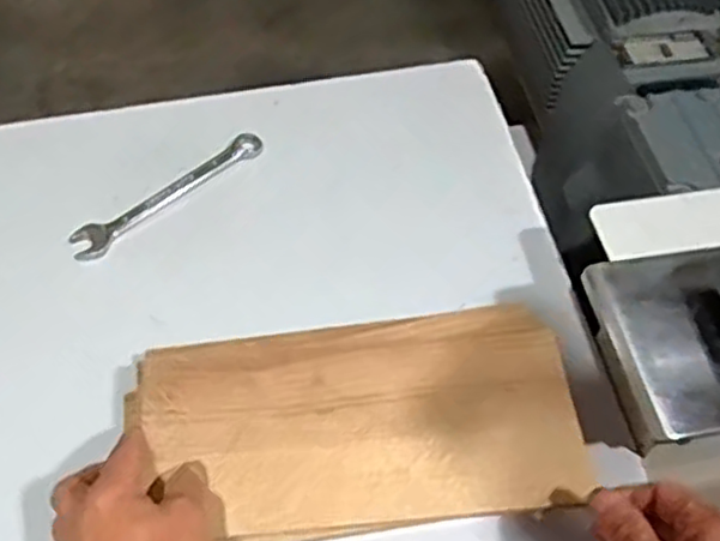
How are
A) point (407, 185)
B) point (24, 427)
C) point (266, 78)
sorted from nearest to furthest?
point (24, 427), point (407, 185), point (266, 78)

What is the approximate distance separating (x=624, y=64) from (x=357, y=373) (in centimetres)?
39.9

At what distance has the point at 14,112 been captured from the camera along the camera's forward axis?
192.4 centimetres

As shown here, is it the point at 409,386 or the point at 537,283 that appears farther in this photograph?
the point at 537,283

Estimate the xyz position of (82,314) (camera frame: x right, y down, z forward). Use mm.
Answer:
(-234, 37, 650)

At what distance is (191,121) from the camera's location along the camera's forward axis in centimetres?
77.3

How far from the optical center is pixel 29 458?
58.2 cm

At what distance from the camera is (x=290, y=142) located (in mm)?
760

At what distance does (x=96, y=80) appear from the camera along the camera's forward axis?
2030mm

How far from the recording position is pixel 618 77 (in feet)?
2.387

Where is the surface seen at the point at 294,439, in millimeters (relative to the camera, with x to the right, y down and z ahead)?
(-45, 115, 534)

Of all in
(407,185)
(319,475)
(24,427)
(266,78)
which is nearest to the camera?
(319,475)

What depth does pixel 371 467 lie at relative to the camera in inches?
20.72

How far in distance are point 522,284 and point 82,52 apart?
176.4 centimetres

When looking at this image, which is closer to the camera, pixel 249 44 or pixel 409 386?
pixel 409 386

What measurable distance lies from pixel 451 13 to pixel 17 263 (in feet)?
5.863

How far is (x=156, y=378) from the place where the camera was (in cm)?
55.2

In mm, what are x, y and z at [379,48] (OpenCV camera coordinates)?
(52, -621, 2211)

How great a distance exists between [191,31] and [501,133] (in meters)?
1.712

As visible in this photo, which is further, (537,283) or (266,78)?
(266,78)

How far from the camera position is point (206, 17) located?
2312 millimetres

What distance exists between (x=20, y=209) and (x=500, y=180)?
443 millimetres

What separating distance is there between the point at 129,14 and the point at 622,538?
213.9cm
